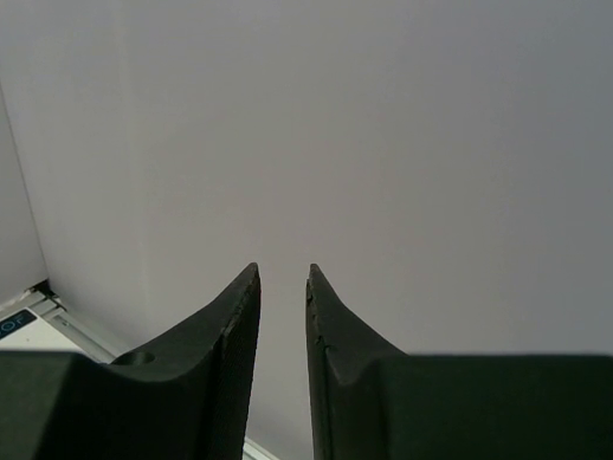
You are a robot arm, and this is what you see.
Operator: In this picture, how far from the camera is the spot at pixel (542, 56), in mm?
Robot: 240 mm
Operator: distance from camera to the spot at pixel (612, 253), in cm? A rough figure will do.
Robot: 26 cm
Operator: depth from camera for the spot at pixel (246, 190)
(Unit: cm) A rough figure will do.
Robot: 40 cm
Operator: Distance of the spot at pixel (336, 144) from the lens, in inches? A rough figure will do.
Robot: 13 in
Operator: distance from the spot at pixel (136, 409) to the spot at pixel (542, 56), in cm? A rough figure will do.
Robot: 26 cm
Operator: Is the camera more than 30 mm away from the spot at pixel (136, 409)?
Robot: Yes
